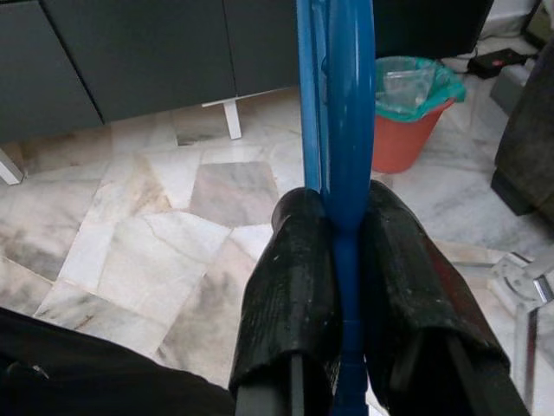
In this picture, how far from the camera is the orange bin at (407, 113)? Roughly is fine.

87cm

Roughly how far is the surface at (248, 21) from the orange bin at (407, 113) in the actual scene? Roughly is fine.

46cm

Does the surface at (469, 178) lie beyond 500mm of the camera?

yes

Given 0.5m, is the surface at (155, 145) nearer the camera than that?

no

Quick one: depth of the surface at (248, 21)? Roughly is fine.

87cm

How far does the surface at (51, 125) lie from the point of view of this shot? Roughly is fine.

94cm

